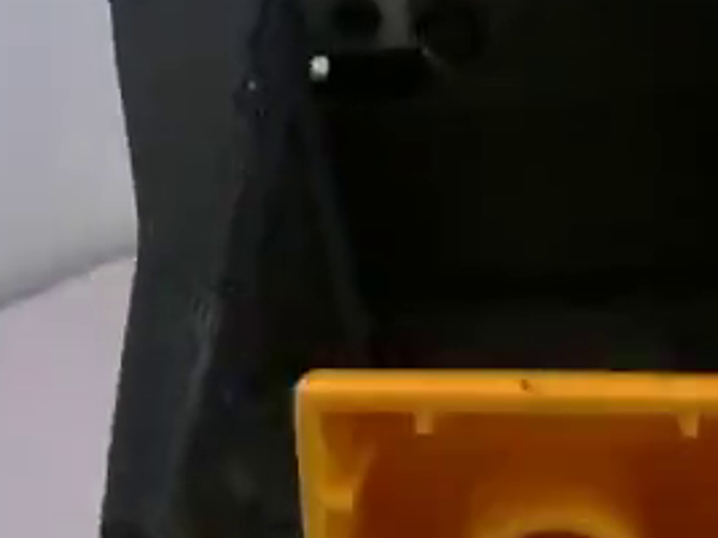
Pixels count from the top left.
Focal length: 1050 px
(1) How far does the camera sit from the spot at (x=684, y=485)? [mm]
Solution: It's about 69 millimetres away.
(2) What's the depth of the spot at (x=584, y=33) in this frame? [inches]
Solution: Looks like 5.0 inches.
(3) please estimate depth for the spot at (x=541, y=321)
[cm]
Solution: That's 14.1 centimetres.
